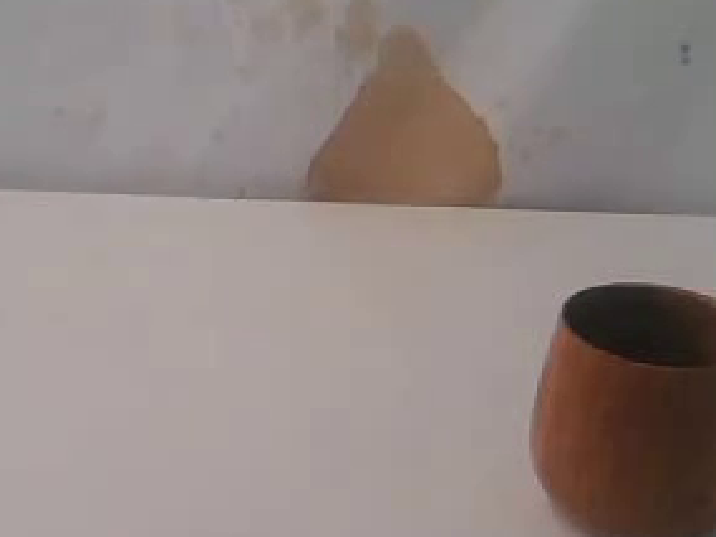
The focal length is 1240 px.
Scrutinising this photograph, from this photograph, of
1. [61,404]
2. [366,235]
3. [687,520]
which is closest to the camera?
[687,520]

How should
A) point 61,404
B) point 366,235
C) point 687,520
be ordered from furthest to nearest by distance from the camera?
point 366,235 → point 61,404 → point 687,520

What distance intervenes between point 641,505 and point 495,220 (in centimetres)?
32.3

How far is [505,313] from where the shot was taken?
2.048ft

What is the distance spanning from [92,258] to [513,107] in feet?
0.841

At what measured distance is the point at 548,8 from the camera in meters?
0.705

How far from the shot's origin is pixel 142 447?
491mm

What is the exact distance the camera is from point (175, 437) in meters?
0.501

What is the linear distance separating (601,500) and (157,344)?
0.226 meters

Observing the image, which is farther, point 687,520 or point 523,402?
point 523,402

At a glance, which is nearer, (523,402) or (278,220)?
(523,402)

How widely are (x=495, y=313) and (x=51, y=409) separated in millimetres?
228

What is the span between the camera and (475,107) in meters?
0.728

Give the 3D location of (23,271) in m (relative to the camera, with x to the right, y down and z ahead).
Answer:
(-0.175, 0.001, 0.636)

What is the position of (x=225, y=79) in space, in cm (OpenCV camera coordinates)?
(-7.7, -10.9, 71.7)

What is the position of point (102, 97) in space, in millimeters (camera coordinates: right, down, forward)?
(-150, -101, 720)

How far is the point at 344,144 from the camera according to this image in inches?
28.96

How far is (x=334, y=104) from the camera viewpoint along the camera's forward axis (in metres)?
0.725

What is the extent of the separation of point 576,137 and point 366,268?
0.158 m

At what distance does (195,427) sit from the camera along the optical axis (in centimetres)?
50.8

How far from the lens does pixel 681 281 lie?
670mm

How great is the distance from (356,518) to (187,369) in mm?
130

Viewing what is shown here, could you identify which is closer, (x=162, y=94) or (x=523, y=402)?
(x=523, y=402)
